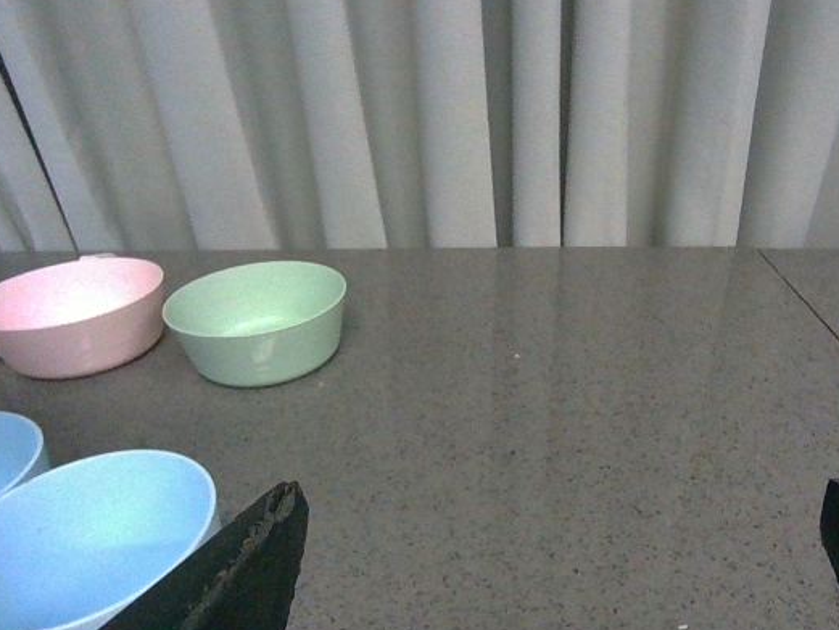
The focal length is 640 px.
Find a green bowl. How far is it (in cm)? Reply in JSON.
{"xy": [281, 335], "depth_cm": 38.6}
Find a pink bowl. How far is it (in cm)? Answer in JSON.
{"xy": [99, 294], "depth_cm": 48.3}
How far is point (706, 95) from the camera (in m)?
0.56
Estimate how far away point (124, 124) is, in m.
0.59
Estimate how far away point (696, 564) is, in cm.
28.2
